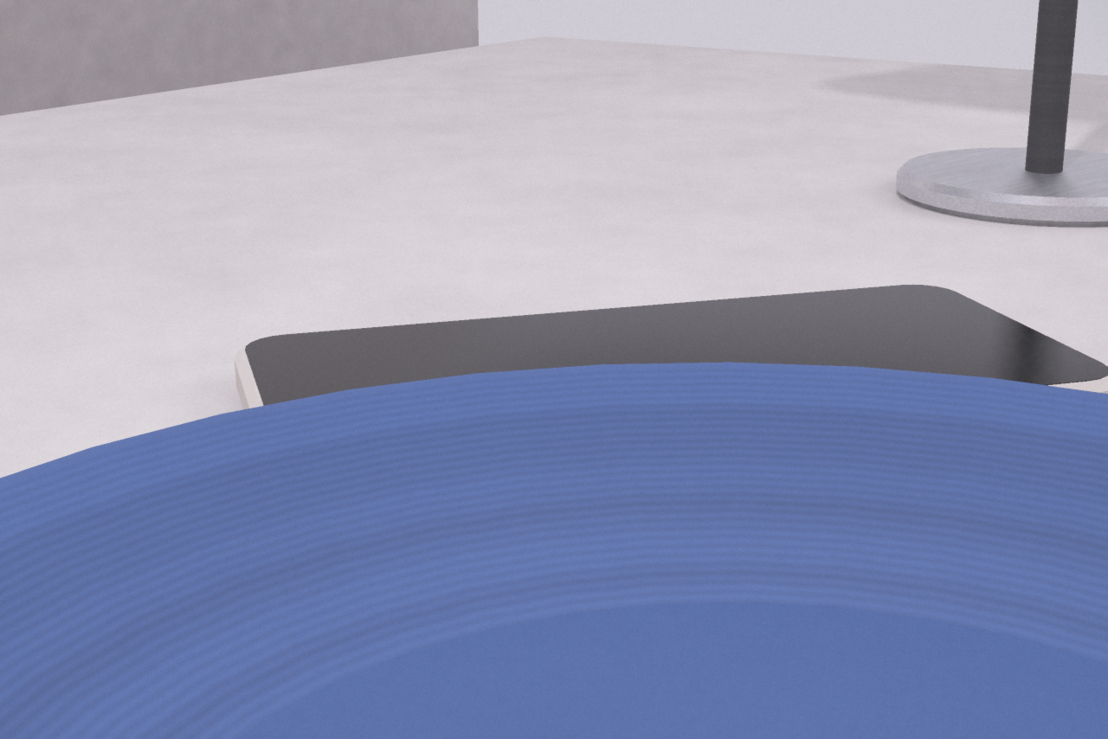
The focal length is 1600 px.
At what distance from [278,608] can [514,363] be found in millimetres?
102

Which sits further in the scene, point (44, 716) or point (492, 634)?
point (492, 634)

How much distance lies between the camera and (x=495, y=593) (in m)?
0.200

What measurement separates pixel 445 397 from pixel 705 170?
0.957 feet

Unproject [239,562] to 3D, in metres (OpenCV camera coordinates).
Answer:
(-0.038, 0.023, 0.195)

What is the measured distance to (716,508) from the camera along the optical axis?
21.5cm

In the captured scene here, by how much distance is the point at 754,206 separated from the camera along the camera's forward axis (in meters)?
0.454

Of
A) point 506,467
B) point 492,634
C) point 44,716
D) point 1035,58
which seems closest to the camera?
point 44,716

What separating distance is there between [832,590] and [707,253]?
0.674 feet

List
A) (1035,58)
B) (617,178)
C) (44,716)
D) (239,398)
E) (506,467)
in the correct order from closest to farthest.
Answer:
1. (44,716)
2. (506,467)
3. (239,398)
4. (1035,58)
5. (617,178)

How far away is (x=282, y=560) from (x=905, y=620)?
0.252 feet

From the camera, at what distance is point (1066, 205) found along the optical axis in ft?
1.386

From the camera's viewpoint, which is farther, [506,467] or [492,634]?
[506,467]

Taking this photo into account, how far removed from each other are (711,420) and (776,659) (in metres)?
0.050

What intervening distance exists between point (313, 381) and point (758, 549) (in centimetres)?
9.7

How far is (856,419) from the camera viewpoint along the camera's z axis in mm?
228

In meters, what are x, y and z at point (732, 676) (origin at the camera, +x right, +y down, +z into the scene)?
(0.020, 0.035, 0.183)

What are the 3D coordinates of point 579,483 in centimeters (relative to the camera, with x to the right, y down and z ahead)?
(0.3, 1.6, 21.8)

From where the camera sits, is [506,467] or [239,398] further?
[239,398]

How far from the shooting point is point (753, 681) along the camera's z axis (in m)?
0.182

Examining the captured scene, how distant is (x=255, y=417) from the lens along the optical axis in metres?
0.219

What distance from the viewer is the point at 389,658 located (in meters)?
0.188

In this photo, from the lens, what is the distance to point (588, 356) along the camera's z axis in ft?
0.946
